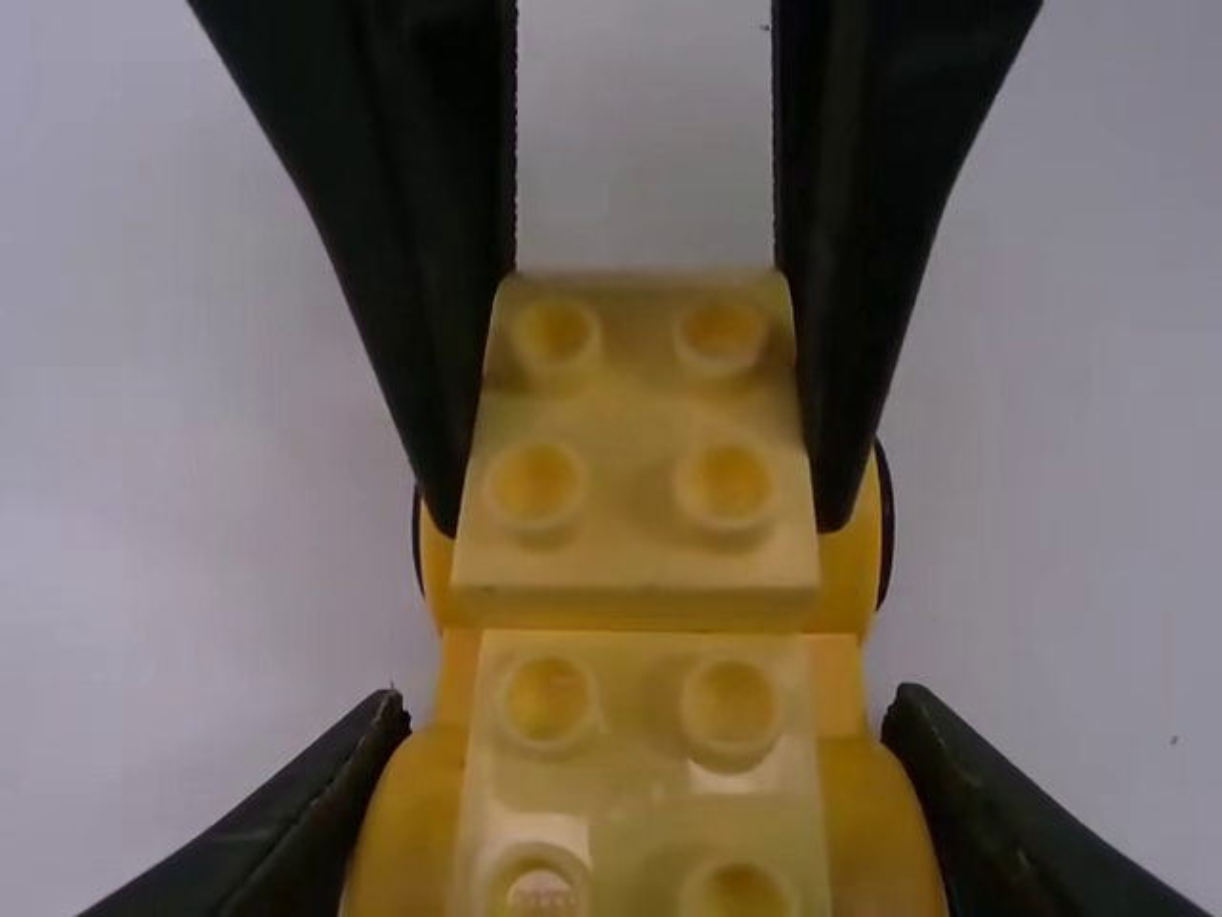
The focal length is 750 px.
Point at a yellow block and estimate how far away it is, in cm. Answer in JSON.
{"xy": [638, 488], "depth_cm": 7.0}
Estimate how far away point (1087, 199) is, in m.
0.16
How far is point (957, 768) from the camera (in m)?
0.07
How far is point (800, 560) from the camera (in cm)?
6.7
